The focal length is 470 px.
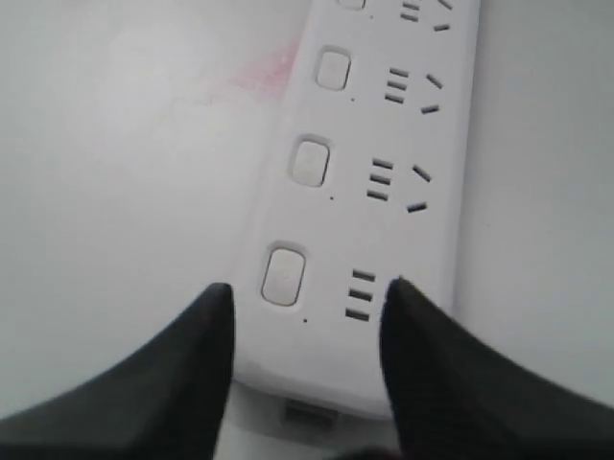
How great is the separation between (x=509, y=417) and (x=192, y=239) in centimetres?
13.2

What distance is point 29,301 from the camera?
0.519ft

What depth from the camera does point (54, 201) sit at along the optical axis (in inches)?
6.77

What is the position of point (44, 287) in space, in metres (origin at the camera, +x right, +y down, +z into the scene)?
(-0.088, 0.026, 0.161)

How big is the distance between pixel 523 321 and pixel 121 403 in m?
0.159

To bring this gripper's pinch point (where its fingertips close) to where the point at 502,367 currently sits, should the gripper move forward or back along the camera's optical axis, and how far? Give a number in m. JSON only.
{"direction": "back", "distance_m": 0.043}

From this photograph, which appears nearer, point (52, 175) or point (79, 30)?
point (52, 175)

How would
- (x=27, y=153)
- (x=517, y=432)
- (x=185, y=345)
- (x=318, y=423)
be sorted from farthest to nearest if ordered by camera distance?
(x=27, y=153) > (x=318, y=423) > (x=185, y=345) > (x=517, y=432)

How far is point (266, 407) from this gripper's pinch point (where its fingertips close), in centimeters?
5.1

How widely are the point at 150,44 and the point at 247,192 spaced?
8.1cm

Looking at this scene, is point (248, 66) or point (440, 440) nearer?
point (440, 440)

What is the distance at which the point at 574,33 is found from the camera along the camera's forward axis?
0.813ft

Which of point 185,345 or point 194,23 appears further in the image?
point 194,23

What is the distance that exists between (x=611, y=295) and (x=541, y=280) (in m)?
0.029

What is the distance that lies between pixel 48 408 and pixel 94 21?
186mm

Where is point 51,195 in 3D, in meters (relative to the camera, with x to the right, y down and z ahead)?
(-0.092, -0.005, 0.173)

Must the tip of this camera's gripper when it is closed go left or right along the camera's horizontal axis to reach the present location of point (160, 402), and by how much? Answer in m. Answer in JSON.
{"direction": "left", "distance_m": 0.025}

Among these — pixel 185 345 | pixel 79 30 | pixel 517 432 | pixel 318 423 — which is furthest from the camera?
pixel 79 30

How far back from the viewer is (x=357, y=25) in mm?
198

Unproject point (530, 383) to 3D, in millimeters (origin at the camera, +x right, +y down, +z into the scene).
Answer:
(33, 26, 71)

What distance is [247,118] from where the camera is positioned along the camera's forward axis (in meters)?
0.197

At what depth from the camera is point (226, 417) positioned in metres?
0.153

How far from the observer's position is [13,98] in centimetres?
18.6

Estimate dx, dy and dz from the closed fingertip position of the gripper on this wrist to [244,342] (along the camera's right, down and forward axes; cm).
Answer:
(-2.0, 0.7, 1.9)

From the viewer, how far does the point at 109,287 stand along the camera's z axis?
0.164 metres

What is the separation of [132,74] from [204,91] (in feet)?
0.099

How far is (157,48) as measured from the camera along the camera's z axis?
0.672ft
